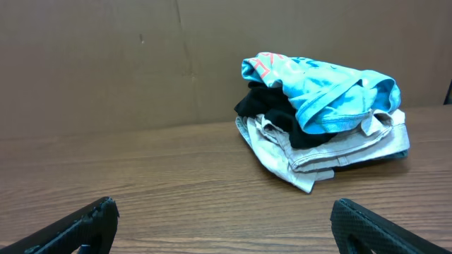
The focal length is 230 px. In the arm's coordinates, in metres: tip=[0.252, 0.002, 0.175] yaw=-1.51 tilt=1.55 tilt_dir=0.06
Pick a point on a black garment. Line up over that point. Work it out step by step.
Black garment: at (265, 101)
Where the gripper would land: below the image
Offset right in the image ≈ 0.071 m
Offset up in the image ≈ 0.339 m
Image right, in the arm's axes = (cos(yaw), sin(yaw)) = (cos(-1.51), sin(-1.51)) = (0.061, -0.998)
Image up, in the arm's axes = (-sin(yaw), cos(yaw)) = (0.998, 0.061)
Move = offset right × image right + offset up × image up = 0.071 × (0.061, -0.998) + 0.339 × (0.998, 0.061) = (0.343, -0.050) m
Goal = tip + move = (0.252, 0.002) + (0.343, -0.050) = (0.595, -0.048) m
Distance to move = √(0.343² + (-0.050)²) = 0.347 m
Lined up before moving (within 0.02 m)? 0.347 ≥ 0.02, so no
